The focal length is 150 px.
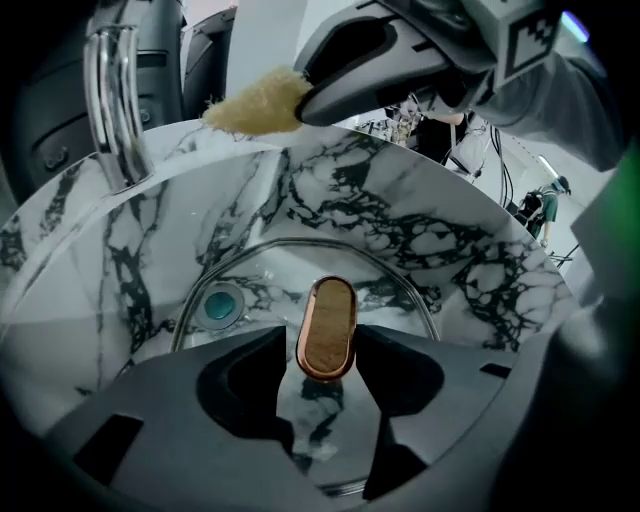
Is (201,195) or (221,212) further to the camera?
(221,212)

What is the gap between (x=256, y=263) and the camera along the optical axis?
0.21m

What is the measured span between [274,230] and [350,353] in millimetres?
232

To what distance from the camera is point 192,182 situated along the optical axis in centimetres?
10.6

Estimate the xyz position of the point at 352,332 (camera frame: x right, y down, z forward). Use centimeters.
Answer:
(2.2, 5.1, 9.0)

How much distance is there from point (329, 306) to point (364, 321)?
0.10 meters

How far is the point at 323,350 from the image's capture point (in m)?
0.08

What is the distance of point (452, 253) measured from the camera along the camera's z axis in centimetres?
18.6

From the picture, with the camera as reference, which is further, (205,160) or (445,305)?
(445,305)

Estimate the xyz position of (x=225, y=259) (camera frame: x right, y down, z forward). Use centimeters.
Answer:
(-13.2, 0.8, 19.3)

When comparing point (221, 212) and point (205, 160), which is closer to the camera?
point (205, 160)

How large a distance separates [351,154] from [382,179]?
5.4cm

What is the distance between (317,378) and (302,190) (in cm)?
25.5

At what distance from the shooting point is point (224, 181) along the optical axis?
138mm

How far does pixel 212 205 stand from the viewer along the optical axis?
0.456ft

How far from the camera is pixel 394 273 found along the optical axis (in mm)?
236

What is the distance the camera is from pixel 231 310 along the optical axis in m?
0.15

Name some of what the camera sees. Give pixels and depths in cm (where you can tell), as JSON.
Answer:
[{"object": "glass pot lid", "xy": [394, 292]}, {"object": "teal drain plug", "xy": [219, 305], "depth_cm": 15.5}, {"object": "sponge", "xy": [255, 99]}, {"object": "marble sink", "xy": [420, 215], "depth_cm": 18.4}, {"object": "chrome tap", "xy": [114, 110]}]
